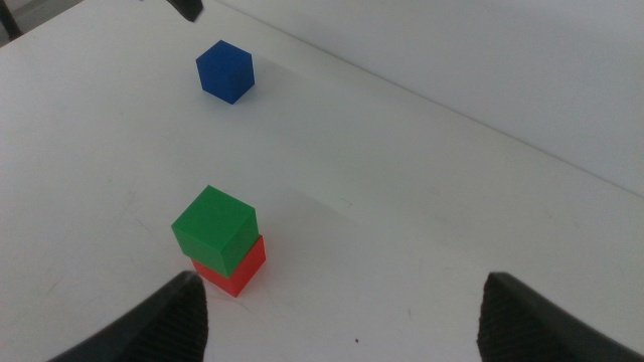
What's the distance between the gripper's fingertips and the red cube near [243, 277]? In centimetres, please. Answer in a sentence.
The red cube near [243, 277] is 33.9 cm away.
Relative to my gripper, is the green cube near [213, 230] on the left or the right? Answer in a sentence.
I'm going with left.
Moving forward 10 cm along where it's aimed, does the hand stay short of the green cube near [213, 230]? Yes or no?
Yes.
